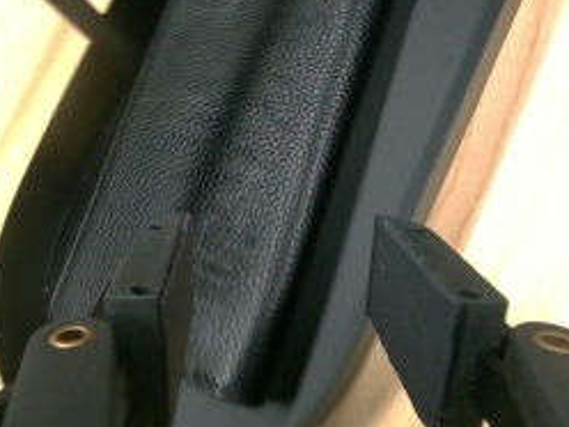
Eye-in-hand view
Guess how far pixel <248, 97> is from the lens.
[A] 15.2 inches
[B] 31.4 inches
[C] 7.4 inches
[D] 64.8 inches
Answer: [C]
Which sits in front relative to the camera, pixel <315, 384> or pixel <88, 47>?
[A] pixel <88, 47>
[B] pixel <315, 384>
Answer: [B]
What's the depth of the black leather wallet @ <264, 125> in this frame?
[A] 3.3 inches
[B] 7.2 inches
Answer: [B]
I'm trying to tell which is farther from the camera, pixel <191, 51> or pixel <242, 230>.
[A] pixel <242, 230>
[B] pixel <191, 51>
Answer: [B]
